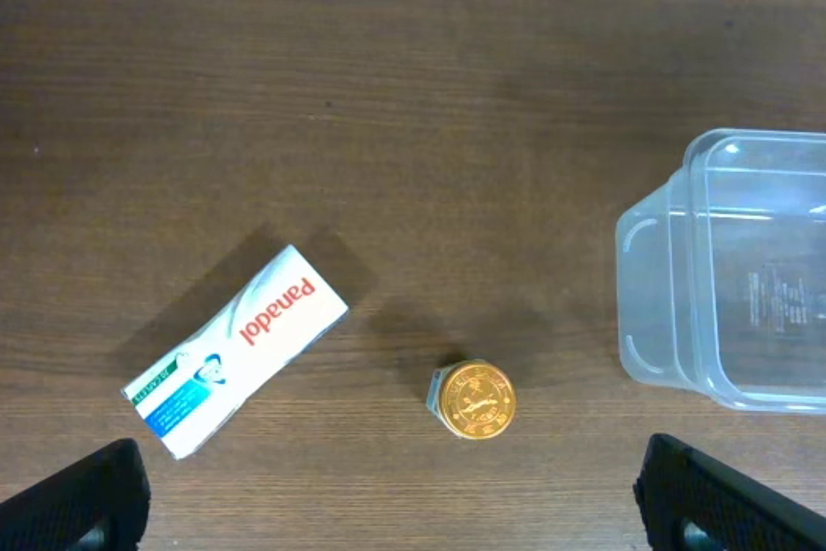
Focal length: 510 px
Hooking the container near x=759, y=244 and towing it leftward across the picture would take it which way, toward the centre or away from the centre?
Toward the centre.
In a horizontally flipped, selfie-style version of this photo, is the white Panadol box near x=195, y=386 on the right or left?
Right.
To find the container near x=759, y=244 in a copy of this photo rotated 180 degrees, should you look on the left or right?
Left.
